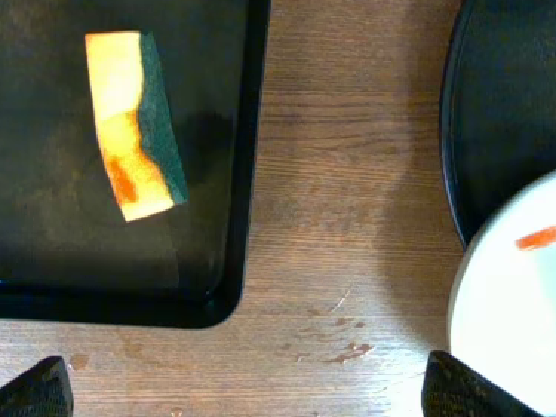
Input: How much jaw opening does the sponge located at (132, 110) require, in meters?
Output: About 0.039 meters.
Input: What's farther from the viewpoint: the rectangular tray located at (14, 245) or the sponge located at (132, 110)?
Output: The rectangular tray.
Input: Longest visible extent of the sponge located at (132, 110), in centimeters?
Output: About 8.9 centimeters.
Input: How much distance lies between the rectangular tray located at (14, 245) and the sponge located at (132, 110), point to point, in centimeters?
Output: About 12.0 centimeters.
